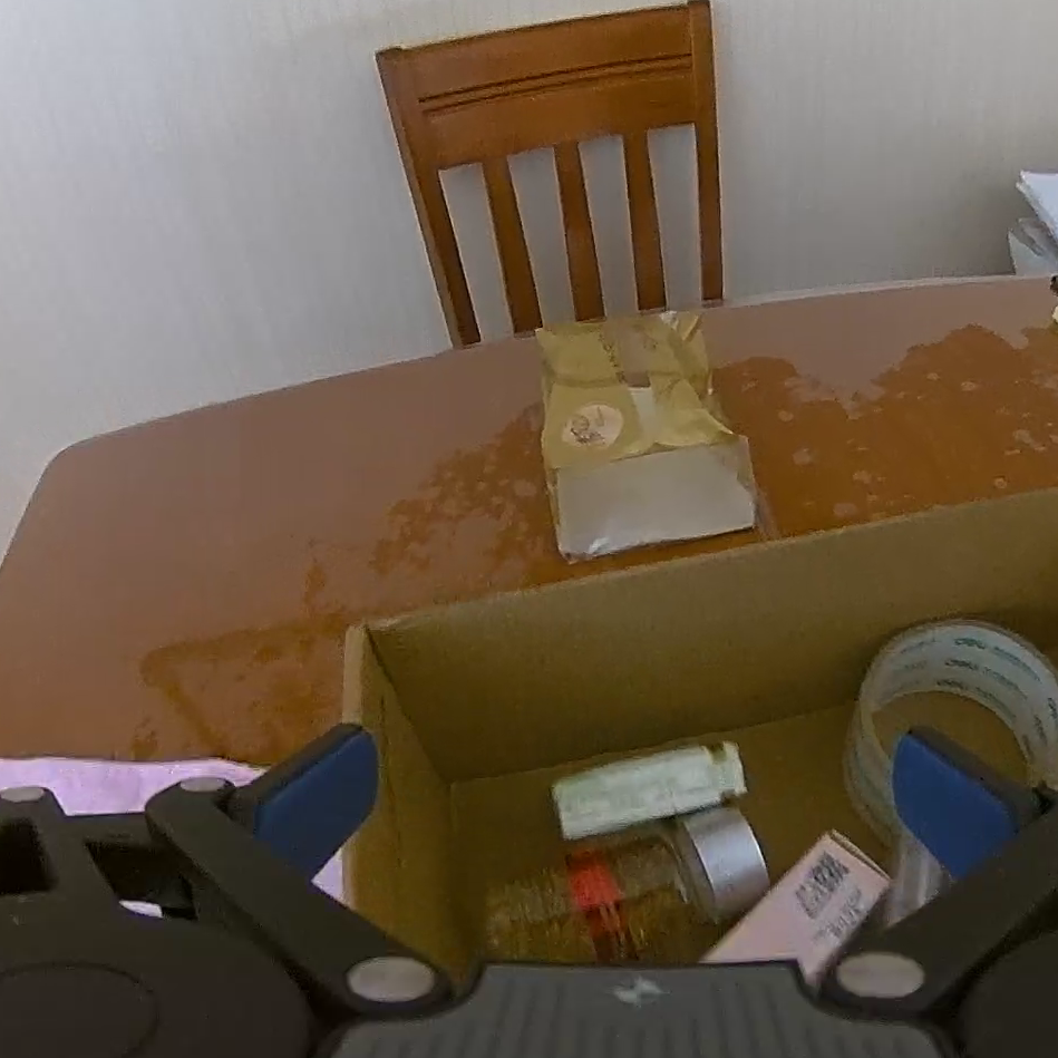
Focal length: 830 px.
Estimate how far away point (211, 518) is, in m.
0.446
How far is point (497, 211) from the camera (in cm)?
92.0
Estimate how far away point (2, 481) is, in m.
1.045
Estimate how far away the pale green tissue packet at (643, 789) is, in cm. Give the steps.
True size: about 6.3 cm
Edges: (556, 812), (741, 764)
Apparent size = sqrt((741 - 556)^2 + (812 - 764)^2) = 191 px
Distance = focal length * true size / apparent size = 830 * 6.3 / 191 = 27.4 cm
